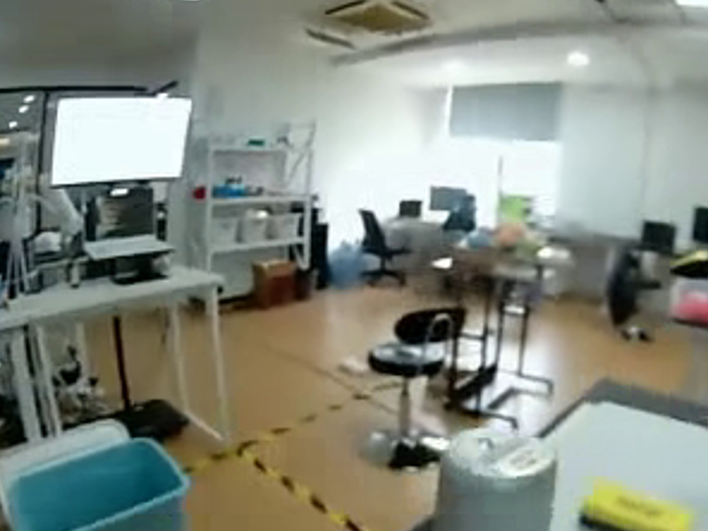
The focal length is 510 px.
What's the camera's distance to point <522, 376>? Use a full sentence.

The camera sees point <522, 376> at a depth of 9.2 ft.

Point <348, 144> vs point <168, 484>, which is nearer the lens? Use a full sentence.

Looking at point <348, 144> and point <168, 484>, the camera sits closer to point <168, 484>.

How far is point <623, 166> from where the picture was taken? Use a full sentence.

Judging by eye, point <623, 166> is 13.9 ft from the camera.

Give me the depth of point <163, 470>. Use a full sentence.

The range from the camera to point <163, 470> is 4.5 ft.

